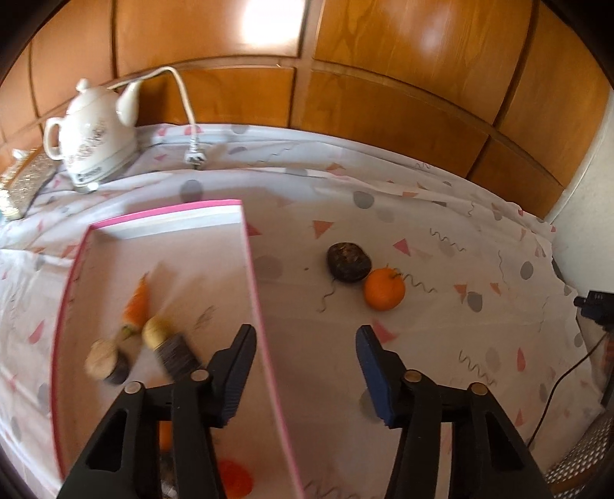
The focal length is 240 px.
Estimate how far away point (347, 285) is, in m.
0.223
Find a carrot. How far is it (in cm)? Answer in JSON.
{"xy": [135, 312], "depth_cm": 14.7}
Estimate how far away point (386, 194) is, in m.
0.301
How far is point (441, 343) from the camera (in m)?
0.199
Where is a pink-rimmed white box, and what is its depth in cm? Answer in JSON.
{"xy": [192, 248], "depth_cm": 21.2}
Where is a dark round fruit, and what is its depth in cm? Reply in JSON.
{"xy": [348, 262], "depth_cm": 21.4}
